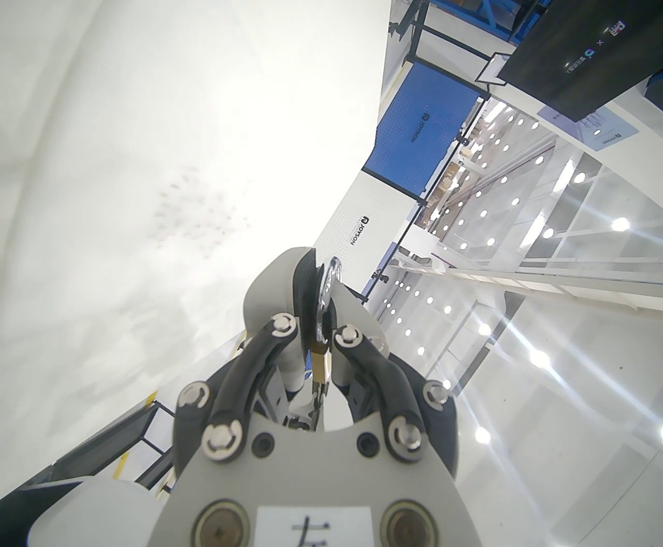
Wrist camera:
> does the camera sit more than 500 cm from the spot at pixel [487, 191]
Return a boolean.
True
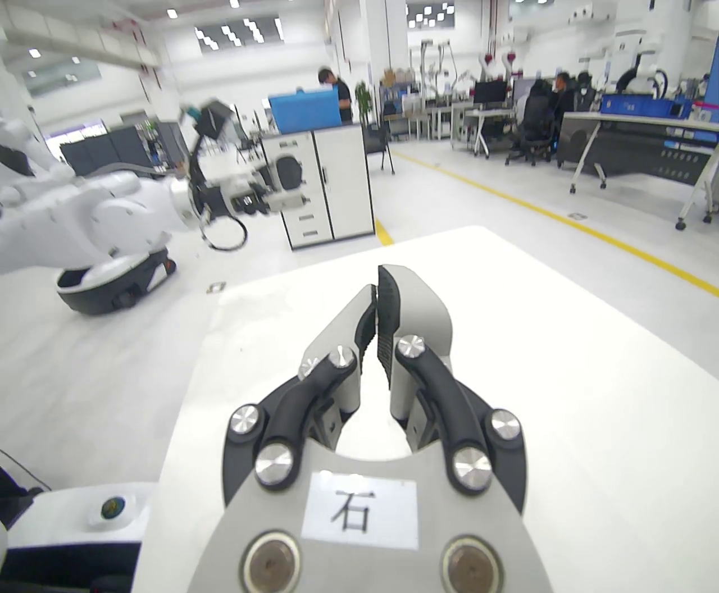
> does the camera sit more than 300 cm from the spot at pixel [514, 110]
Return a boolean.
True
